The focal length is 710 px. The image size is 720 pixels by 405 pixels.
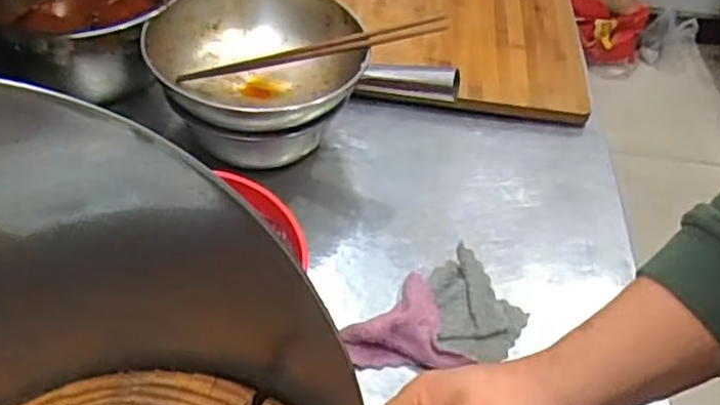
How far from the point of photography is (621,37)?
2.193m

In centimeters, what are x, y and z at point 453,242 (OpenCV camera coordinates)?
(9.5, 4.0, 74.5)

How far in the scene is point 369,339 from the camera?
64.1cm

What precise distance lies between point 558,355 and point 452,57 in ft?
1.780

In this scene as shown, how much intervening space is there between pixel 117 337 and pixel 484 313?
0.325 metres

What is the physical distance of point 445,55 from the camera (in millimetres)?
899

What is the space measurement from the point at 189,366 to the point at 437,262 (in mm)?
284

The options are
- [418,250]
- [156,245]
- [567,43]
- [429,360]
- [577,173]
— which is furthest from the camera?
[567,43]

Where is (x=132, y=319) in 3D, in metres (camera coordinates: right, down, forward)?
(-0.169, 0.086, 0.525)

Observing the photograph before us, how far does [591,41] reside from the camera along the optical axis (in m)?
2.152

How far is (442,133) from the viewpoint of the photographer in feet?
2.807

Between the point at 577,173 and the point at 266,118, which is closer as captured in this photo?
the point at 266,118

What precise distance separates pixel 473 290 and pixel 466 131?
0.251 meters

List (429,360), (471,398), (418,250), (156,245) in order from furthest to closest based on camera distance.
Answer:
(418,250)
(429,360)
(156,245)
(471,398)

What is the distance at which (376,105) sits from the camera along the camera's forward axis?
2.800 ft

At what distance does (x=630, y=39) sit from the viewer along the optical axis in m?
2.214

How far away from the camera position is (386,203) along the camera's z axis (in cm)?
76.2

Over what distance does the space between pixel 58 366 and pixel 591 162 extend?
0.601m

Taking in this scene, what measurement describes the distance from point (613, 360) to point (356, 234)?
0.354 metres

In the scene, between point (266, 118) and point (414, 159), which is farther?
point (414, 159)

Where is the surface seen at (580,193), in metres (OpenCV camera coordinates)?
(0.238, -0.012, 0.794)

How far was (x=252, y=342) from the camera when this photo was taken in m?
0.539

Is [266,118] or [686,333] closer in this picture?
[686,333]
